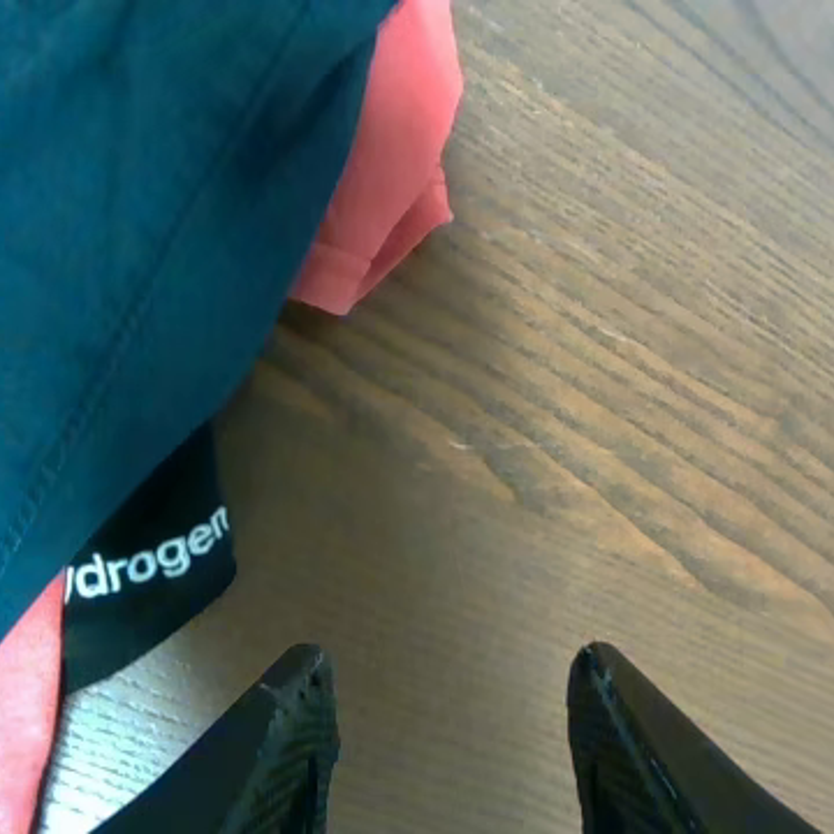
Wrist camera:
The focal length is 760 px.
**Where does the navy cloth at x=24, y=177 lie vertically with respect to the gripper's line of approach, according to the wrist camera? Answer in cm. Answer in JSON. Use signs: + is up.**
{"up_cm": 4.8}

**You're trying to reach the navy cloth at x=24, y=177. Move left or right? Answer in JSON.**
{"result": "left"}

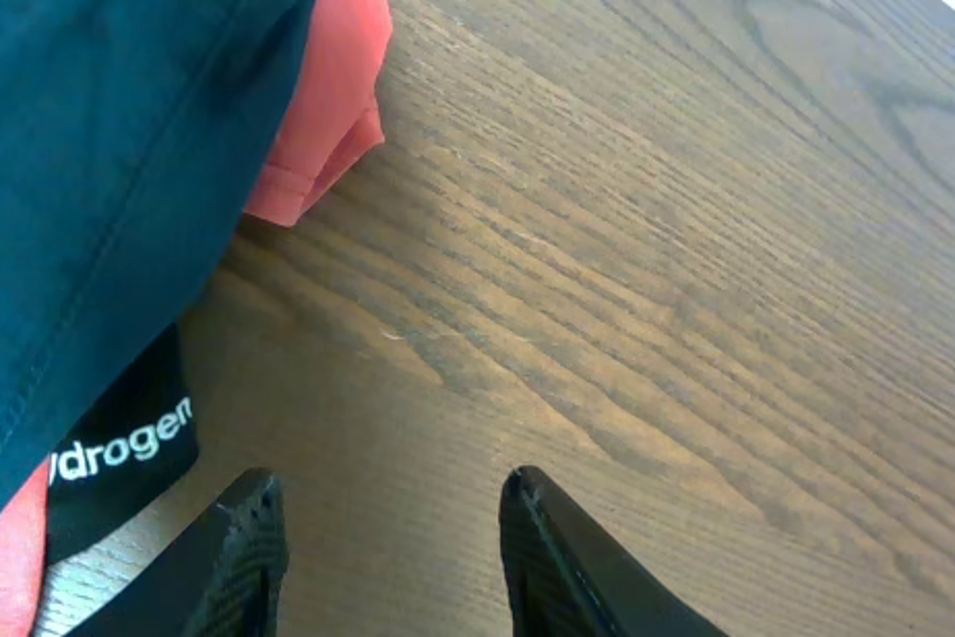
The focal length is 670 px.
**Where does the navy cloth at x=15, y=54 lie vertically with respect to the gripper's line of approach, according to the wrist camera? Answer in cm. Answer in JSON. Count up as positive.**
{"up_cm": 4.6}

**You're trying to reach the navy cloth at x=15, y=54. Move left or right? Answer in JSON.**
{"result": "left"}

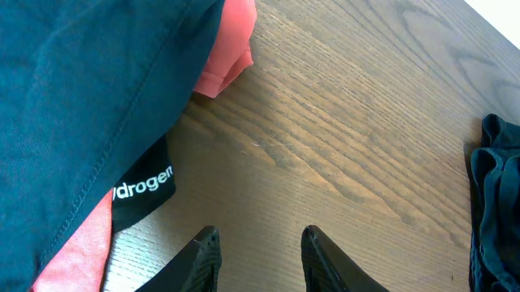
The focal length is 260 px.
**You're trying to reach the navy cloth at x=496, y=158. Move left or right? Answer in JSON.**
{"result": "right"}

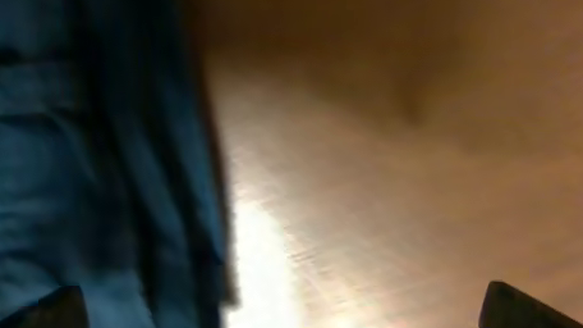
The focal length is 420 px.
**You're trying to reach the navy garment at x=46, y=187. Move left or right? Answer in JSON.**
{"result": "left"}

